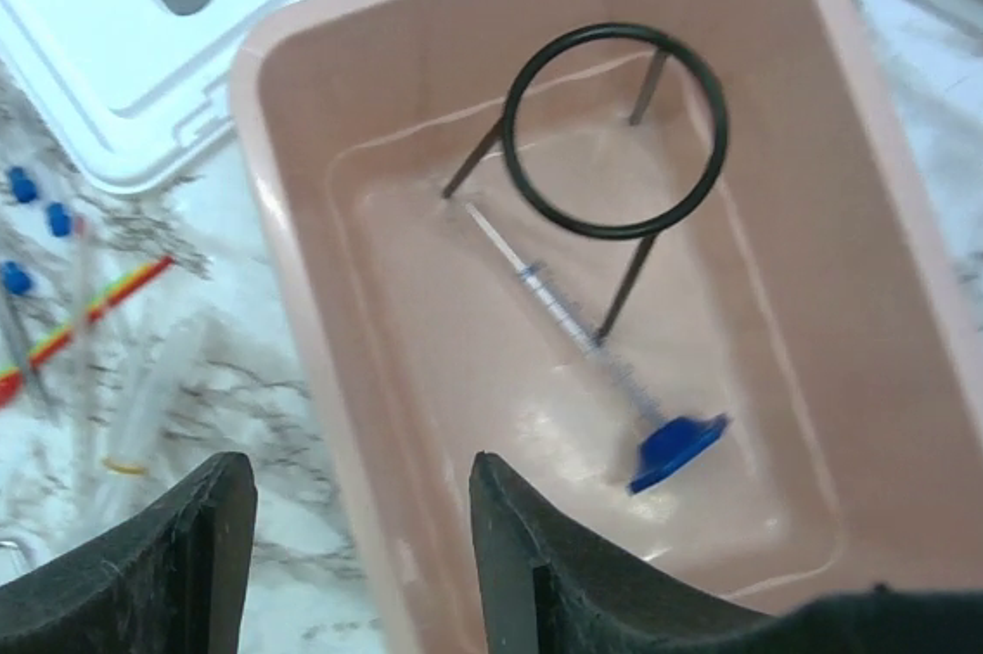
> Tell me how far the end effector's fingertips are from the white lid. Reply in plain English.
About 356 mm from the white lid.
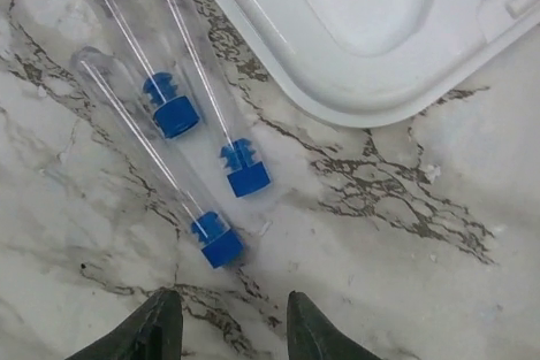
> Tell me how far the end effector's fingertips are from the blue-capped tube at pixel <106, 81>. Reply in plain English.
About 87 mm from the blue-capped tube at pixel <106, 81>.
